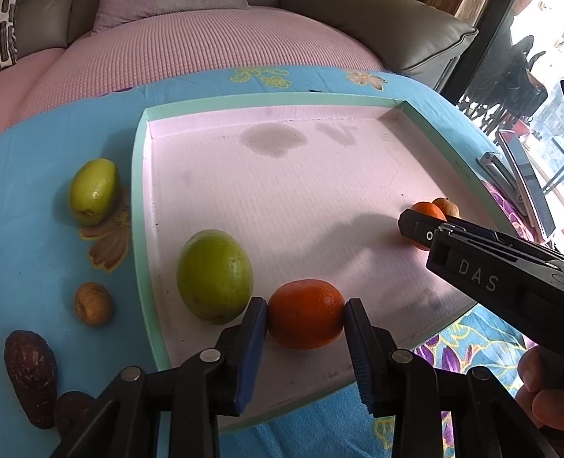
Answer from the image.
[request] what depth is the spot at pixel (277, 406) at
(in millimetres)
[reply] Around 116 mm.
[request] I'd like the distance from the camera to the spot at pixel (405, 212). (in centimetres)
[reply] Around 17.5 cm.
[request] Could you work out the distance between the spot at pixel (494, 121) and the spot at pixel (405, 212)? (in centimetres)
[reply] Around 128.3 cm.
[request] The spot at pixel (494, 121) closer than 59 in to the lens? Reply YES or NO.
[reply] YES.
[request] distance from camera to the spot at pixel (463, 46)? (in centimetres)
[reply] Around 45.4 cm.
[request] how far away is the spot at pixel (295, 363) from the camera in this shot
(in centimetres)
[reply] Around 13.2 cm.
